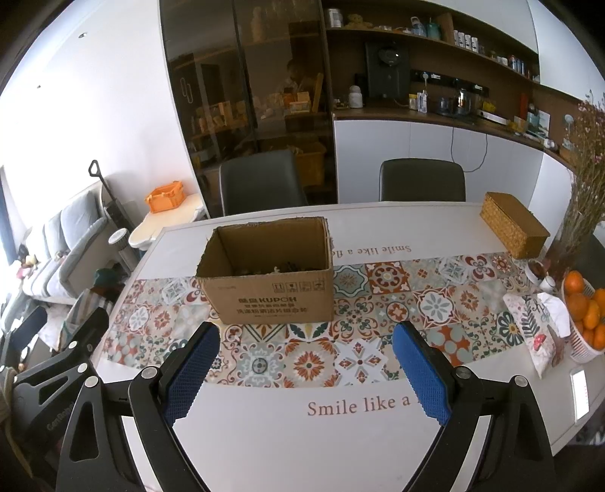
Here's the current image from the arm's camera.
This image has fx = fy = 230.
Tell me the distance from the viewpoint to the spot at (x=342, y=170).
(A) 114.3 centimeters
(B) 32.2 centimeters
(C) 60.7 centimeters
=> A
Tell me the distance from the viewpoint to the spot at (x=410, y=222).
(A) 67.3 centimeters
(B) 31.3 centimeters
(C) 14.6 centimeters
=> A
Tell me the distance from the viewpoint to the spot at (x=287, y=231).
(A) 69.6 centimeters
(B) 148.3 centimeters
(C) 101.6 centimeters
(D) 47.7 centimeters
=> D
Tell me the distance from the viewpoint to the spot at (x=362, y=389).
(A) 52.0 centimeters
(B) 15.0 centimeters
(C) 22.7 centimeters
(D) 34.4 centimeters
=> D
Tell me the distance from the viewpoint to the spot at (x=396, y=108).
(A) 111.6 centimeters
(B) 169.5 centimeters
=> A
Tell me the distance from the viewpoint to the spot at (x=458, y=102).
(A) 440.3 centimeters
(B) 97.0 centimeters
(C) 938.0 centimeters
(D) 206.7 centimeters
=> B
